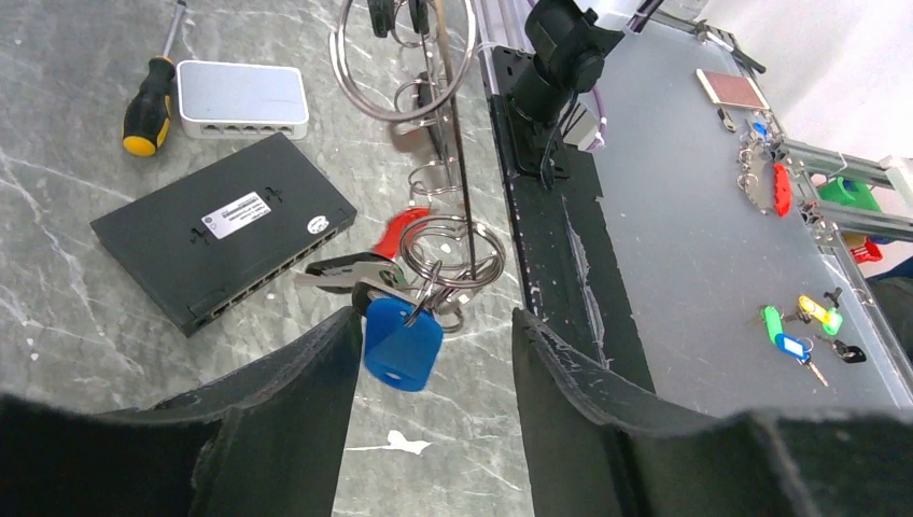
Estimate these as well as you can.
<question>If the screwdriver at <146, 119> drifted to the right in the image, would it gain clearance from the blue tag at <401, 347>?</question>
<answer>no</answer>
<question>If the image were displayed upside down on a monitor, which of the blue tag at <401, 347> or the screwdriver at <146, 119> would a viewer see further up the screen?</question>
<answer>the blue tag</answer>
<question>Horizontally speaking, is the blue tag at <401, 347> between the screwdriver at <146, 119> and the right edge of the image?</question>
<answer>yes</answer>
